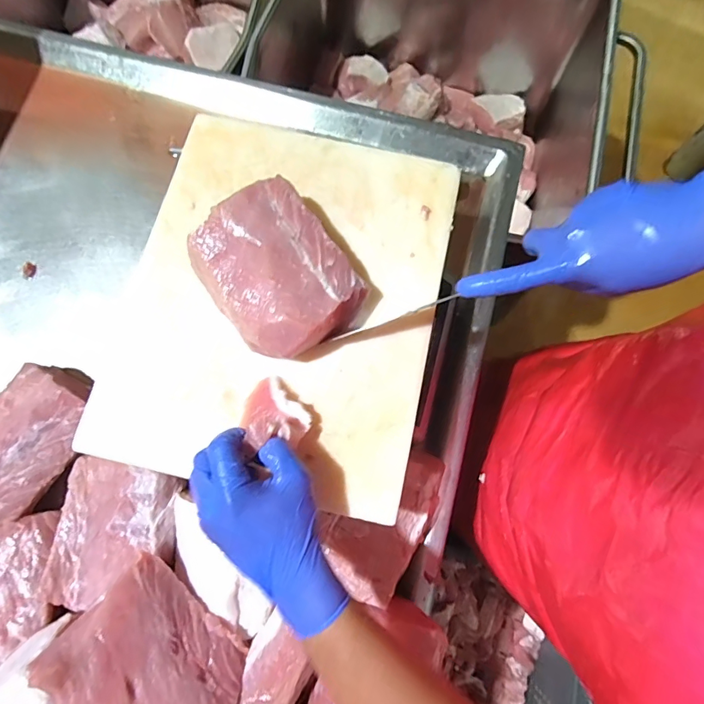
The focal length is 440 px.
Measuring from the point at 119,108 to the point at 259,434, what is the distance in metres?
0.585

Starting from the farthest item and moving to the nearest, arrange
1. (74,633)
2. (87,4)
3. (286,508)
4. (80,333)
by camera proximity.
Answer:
1. (87,4)
2. (80,333)
3. (74,633)
4. (286,508)

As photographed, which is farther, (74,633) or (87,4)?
(87,4)

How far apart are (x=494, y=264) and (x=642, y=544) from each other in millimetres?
405

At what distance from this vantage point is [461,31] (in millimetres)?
1296

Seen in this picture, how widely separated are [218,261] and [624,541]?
0.361 meters

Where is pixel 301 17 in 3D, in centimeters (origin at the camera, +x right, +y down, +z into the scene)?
(-12.5, -83.0, 108.1)

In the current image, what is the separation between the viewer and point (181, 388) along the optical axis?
427 mm

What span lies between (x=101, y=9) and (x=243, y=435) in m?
1.413

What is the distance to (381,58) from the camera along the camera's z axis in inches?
46.58

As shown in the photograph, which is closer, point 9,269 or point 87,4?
point 9,269

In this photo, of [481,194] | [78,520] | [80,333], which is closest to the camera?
[78,520]

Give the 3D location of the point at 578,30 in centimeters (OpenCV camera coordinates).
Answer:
(53.0, -75.2, 101.9)

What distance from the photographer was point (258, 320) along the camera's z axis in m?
0.377

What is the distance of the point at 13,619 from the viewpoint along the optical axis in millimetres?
430

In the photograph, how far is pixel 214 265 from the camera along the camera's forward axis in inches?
15.41

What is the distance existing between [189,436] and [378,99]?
1.017 m

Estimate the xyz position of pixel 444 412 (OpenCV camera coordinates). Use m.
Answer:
(0.112, 0.073, 0.528)

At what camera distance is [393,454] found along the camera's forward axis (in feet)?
1.309

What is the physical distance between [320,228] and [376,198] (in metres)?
0.096

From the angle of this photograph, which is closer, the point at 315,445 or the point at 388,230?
the point at 315,445

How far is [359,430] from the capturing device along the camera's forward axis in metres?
0.404

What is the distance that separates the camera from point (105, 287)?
0.580 metres
